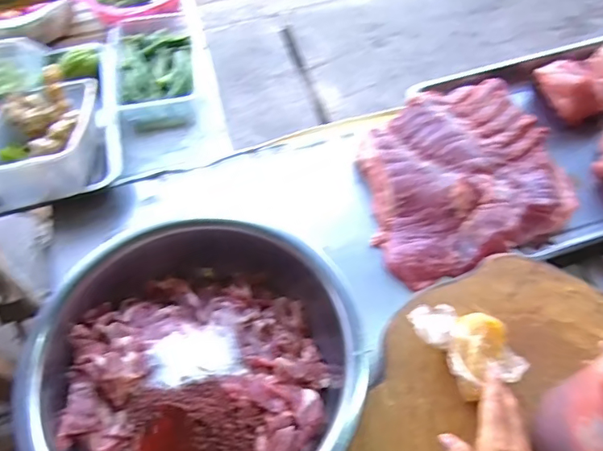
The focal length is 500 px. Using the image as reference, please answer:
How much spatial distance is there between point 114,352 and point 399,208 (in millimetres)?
472

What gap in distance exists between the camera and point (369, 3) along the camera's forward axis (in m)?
2.208

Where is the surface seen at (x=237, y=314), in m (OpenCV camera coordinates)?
(-0.084, 0.117, 0.649)

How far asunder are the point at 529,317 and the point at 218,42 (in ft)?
6.213

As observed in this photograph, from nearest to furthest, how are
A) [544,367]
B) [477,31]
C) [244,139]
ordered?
[544,367] → [244,139] → [477,31]

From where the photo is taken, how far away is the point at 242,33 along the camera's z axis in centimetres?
217.9

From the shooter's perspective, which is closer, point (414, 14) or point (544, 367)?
point (544, 367)

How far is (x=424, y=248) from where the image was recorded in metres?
0.751

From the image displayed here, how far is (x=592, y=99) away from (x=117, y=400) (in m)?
0.867

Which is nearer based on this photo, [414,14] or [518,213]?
[518,213]

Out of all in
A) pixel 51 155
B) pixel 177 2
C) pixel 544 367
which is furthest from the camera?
pixel 177 2

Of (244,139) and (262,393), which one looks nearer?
(262,393)

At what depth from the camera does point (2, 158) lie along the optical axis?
2.581 ft

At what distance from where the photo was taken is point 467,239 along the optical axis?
0.735 m

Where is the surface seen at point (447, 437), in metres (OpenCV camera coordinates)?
(0.142, 0.206, 0.479)

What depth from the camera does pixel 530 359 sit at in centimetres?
58.2

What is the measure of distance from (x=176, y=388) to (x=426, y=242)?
0.415m

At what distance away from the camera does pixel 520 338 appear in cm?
59.5

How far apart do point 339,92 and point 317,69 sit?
256 millimetres

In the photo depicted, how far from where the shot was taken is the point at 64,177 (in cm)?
76.0

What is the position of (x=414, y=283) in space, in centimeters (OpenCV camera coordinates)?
(16.6, 8.6, 72.6)

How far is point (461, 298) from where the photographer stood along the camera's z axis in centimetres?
62.3

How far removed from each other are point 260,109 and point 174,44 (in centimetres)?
102.7
